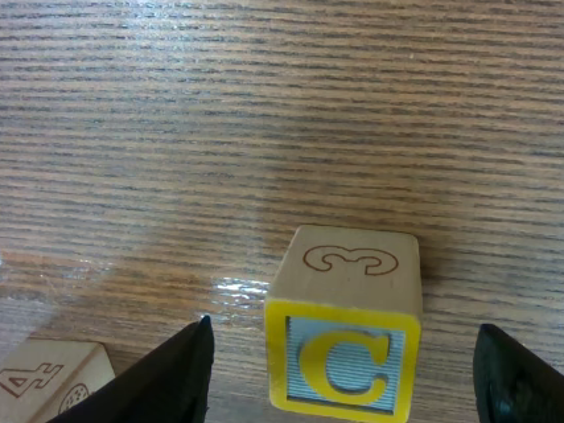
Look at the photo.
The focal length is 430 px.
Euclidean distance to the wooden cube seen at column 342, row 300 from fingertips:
1.9 cm.
